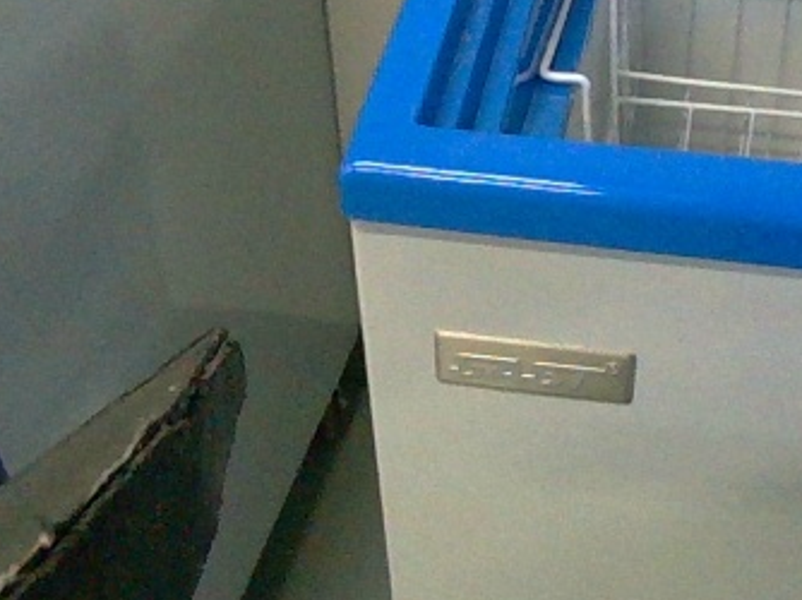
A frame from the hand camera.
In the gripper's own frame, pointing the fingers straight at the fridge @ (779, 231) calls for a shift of 0.06 m to the right and 0.09 m down.
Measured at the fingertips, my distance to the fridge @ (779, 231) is 0.19 m.
